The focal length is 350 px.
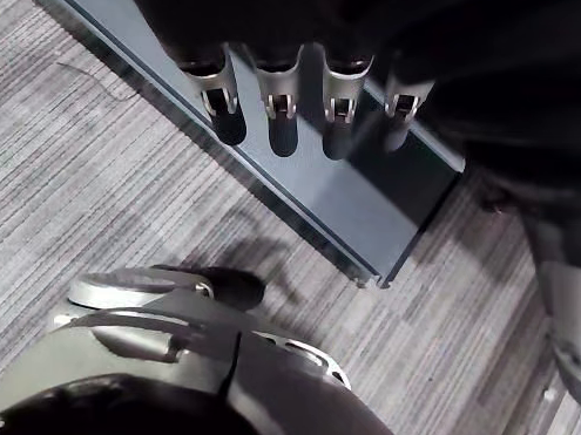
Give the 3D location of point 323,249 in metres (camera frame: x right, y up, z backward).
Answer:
(0.062, -0.058, -0.648)

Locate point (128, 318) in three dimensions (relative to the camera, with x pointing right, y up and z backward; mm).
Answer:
(-71, -45, -165)

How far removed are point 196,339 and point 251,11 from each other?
4.81 inches

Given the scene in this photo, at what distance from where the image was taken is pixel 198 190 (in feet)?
2.046

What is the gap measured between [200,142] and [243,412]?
1.885 ft

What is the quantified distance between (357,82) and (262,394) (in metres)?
0.121

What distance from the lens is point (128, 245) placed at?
1.926 feet

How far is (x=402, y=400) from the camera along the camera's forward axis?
2.030 feet

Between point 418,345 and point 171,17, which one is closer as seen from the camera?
point 171,17

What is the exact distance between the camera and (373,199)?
0.540 m

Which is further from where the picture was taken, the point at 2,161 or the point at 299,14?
the point at 2,161

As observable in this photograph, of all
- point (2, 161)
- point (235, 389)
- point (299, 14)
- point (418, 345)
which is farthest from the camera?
point (418, 345)

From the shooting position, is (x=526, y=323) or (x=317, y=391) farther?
(x=526, y=323)

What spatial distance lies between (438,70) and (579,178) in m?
0.034

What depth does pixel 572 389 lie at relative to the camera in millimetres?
111

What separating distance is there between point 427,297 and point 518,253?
0.823ft

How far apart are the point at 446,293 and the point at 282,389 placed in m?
0.638

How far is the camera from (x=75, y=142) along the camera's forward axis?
60.1 centimetres

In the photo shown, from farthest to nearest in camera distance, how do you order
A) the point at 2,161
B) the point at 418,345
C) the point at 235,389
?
the point at 418,345, the point at 2,161, the point at 235,389

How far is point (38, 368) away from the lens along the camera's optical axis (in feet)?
0.477

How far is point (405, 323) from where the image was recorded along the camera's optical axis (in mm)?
648

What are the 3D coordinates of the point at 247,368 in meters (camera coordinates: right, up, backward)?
(-0.016, -0.058, -0.137)

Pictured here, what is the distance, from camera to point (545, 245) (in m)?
0.083
